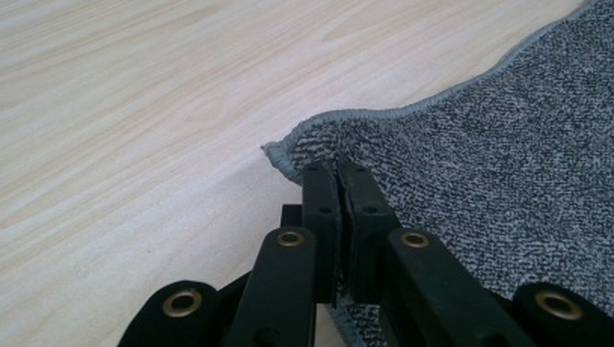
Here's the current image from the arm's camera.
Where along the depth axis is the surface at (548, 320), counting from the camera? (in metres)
From the lens, the surface at (548, 320) is about 0.053 m away.
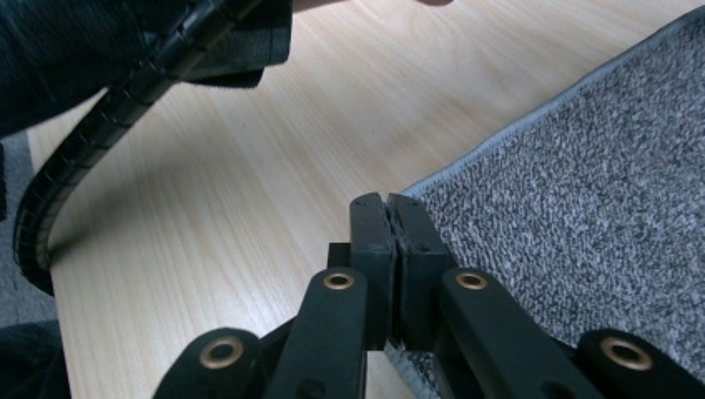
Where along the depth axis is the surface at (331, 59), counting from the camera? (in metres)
From the lens, the surface at (331, 59) is about 0.226 m away.
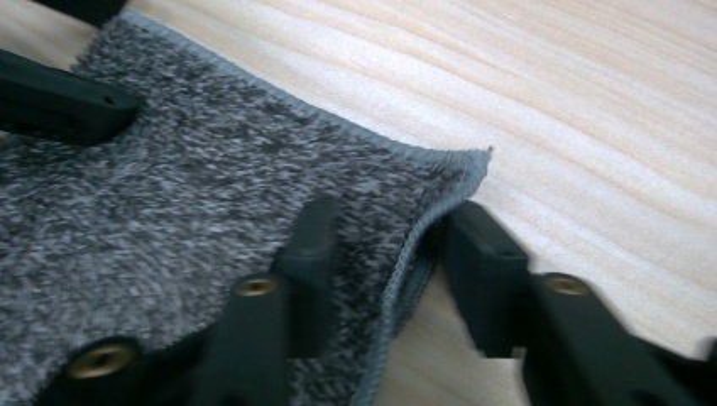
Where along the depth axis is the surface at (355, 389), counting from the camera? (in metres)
From the lens, the surface at (355, 389) is about 0.085 m away.
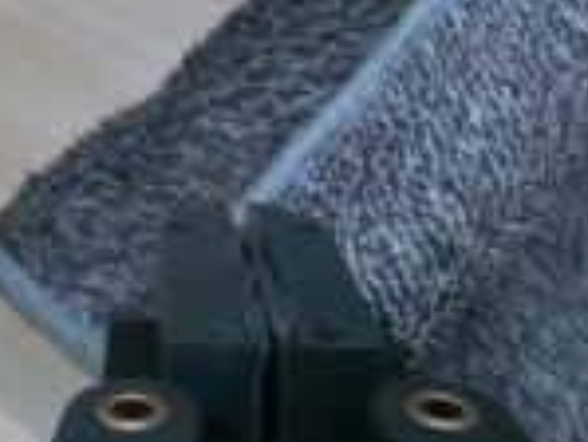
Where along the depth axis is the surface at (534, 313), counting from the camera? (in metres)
From the lens, the surface at (534, 313) is about 0.178 m away.
